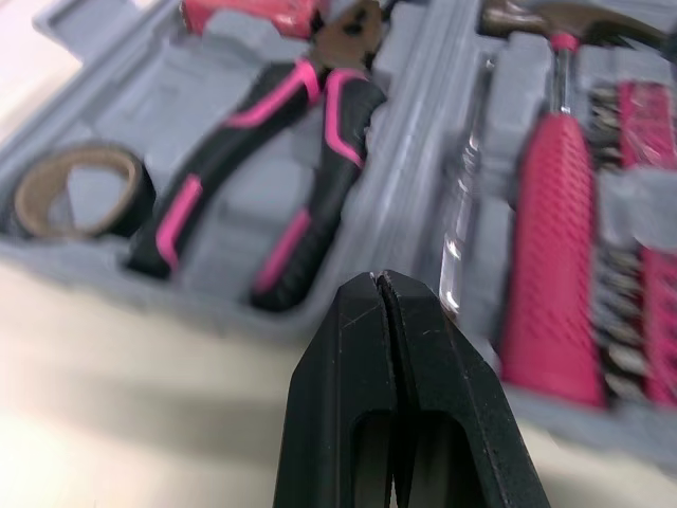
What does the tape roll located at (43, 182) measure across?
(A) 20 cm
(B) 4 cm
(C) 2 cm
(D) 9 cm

(B)

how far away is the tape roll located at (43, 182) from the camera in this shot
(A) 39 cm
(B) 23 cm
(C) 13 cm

(C)

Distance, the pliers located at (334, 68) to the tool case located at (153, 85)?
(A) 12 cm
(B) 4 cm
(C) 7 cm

(C)

